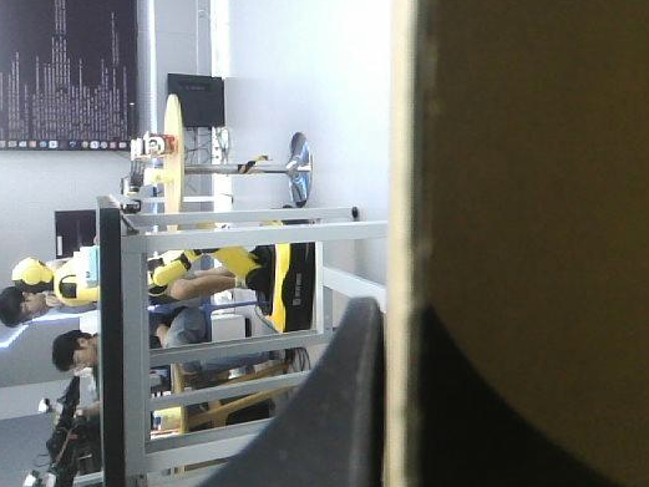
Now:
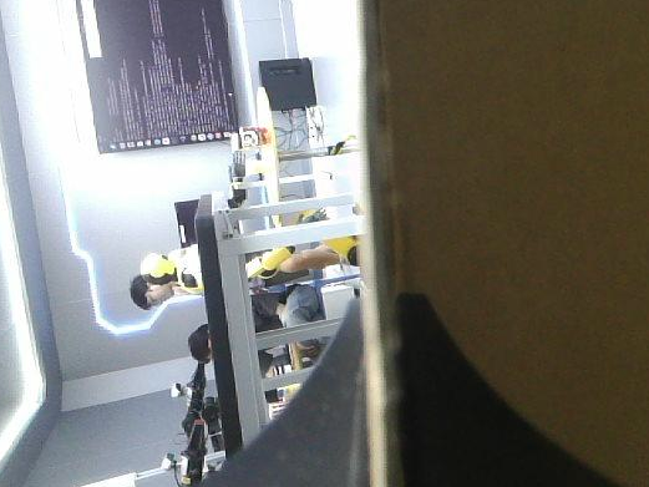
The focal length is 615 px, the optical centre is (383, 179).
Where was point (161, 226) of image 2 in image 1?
[36, 235]
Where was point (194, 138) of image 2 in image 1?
[86, 145]
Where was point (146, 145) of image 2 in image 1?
[30, 146]
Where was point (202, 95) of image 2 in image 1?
[100, 100]
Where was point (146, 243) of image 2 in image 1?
[18, 253]
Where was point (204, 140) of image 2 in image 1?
[97, 148]
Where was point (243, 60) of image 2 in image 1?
[150, 70]
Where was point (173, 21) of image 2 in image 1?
[79, 20]
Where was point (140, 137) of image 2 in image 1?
[23, 137]
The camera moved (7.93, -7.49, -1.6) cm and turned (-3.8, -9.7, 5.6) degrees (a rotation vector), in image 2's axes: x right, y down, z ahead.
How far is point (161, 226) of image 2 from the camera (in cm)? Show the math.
Match in image 1: (36, 235)
Lens distortion: small
Without the rotation = (36, 235) rotated by (3.8, 9.7, -5.6) degrees = (168, 217)
Disparity in y = 217 − 226 = -9 px, too small to triangulate
Estimated depth ≈ 567.4 cm
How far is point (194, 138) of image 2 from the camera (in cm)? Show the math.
Match in image 1: (86, 145)
Lens distortion: small
Without the rotation = (86, 145) rotated by (3.8, 9.7, -5.6) degrees = (201, 130)
Disparity in y = 130 − 138 = -8 px, too small to triangulate
Estimated depth ≈ 572.8 cm
